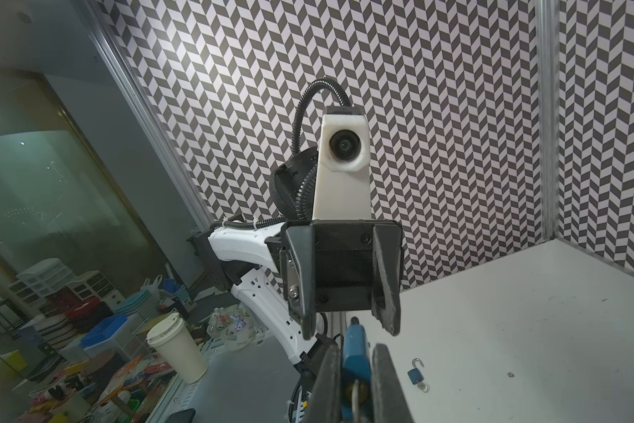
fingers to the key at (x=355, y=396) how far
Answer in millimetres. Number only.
31
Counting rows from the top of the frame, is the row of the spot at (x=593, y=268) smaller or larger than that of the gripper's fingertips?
smaller
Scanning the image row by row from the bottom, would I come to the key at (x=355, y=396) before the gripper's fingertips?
yes
